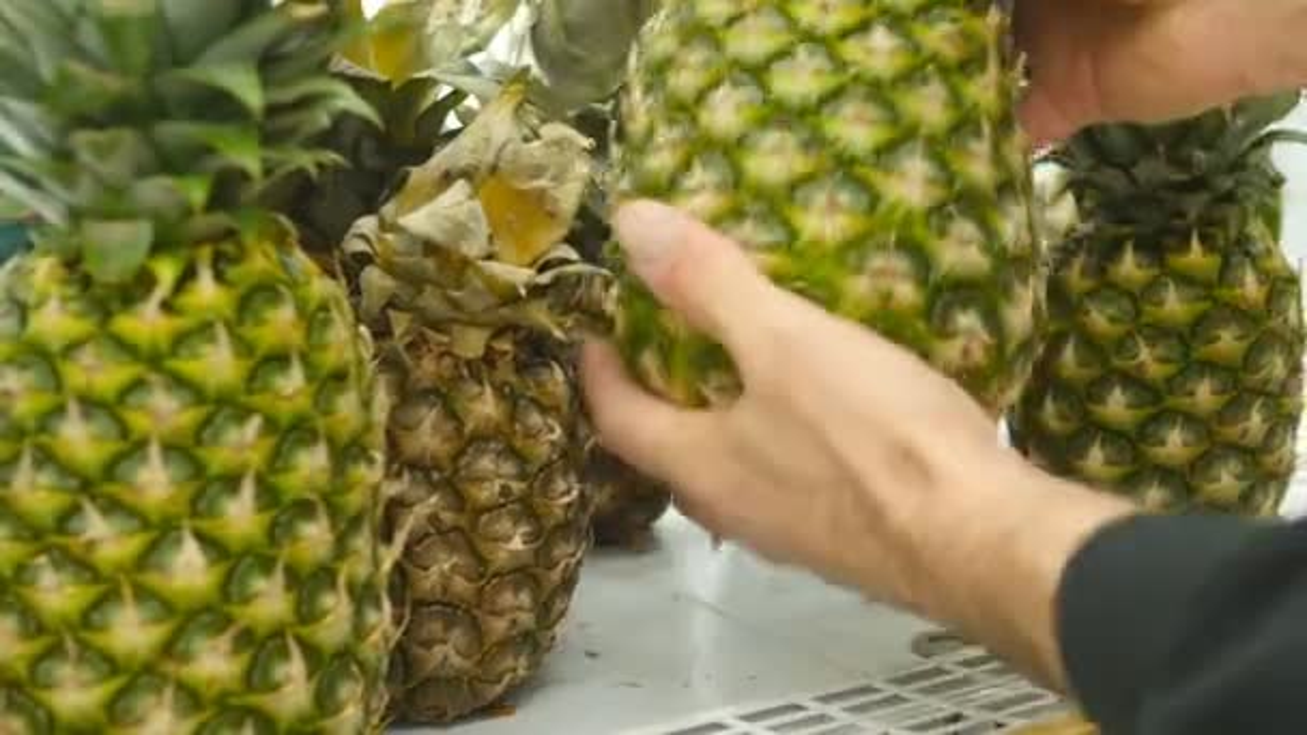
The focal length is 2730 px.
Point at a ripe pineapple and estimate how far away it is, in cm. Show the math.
Location: (480, 405)
Edges: (474, 708), (512, 82)
Apparent size = √((512 − 474)² + (708 − 82)²) = 627 px
Real size ≈ 23.0 cm
Distance from the camera = focal length × real size / apparent size = 2730 × 23.0 / 627 = 100.1 cm
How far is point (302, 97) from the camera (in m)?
0.887
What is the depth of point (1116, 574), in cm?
71.1
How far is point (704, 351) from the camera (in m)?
0.885
